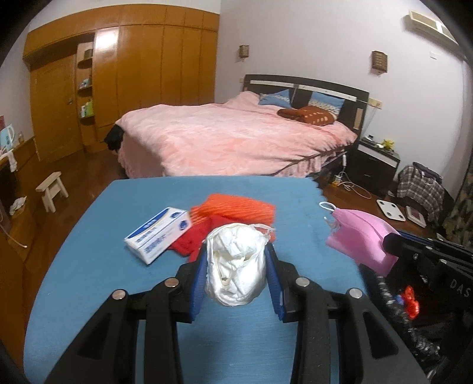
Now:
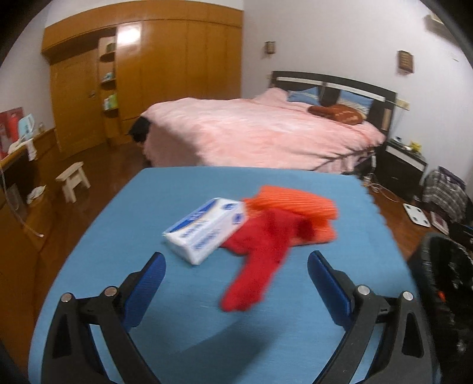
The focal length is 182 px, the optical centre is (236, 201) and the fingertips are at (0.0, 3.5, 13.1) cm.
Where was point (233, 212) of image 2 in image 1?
[179, 220]
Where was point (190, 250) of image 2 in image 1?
[143, 252]
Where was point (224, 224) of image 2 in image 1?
[171, 230]
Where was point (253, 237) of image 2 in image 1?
[193, 241]
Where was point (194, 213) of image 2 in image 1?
[149, 221]
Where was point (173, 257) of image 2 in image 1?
[132, 259]
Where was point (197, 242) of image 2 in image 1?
[148, 245]
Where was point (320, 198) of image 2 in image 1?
[258, 204]
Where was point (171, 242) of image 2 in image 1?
[130, 246]
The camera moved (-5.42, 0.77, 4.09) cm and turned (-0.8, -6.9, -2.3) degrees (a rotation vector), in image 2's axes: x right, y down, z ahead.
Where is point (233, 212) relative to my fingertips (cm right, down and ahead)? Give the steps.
In image 1: (179, 220)
Lens distortion: too large to triangulate
Depth by eye ≈ 24.3 cm
Right of the camera = (x - centre x) × depth / focal length = (233 - 236) × 24.3 / 182 = -0.4 cm
Down from the camera = (y - centre y) × depth / focal length = (212 - 201) × 24.3 / 182 = 1.5 cm
Offset = (right, down, depth) - fingertips = (-0.4, 1.5, 24.3) - (0.0, 3.5, 13.1) = (-0.4, -2.0, 11.2) cm
Between the fingers? no
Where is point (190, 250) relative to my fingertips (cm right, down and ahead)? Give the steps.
In image 1: (143, 252)
Lens distortion: too large to triangulate
Depth by eye ≈ 19.6 cm
Right of the camera ≈ -5.2 cm
Down from the camera ≈ 5.5 cm
Offset = (right, down, depth) - fingertips = (-5.2, 5.5, 19.6) - (0.0, 3.5, 13.1) = (-5.2, 2.0, 6.5) cm
Between the fingers? no
